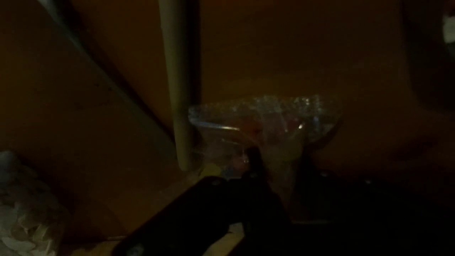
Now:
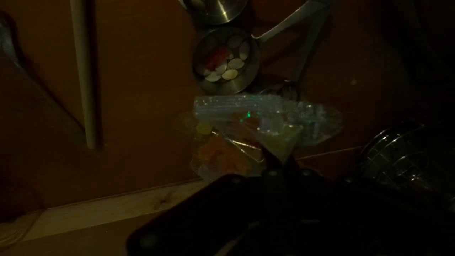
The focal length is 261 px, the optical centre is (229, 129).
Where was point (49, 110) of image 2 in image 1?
[122, 106]
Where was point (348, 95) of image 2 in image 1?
out of view
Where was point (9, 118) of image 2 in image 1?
[67, 119]
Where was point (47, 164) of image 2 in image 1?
[124, 185]
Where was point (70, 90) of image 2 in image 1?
[151, 72]
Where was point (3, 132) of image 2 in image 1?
[64, 138]
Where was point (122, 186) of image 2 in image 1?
hidden
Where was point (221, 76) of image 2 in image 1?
out of view
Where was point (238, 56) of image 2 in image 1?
out of view
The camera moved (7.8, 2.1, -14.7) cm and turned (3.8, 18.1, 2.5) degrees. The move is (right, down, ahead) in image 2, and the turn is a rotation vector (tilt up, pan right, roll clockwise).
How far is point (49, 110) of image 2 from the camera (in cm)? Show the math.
Match in image 1: (122, 106)
Lens distortion: small
Without the rotation = (122, 106) rotated by (-3.8, -18.1, -2.5) degrees = (7, 128)
Disparity in x = 7 - 49 = -42 px
Pixels from centre = 7 - 229 = -222 px
Depth = (focal length * move right - pixels from centre * move ahead) / disparity = (261 * 7.8 - (-222) * (-14.7)) / (-42) = (2035.8 - 3263.4) / (-42) = -1227.6 / (-42) = 29.2 cm
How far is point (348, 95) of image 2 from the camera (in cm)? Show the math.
Match in image 1: out of view, so can't triangulate
Estimated depth ≈ 35.5 cm
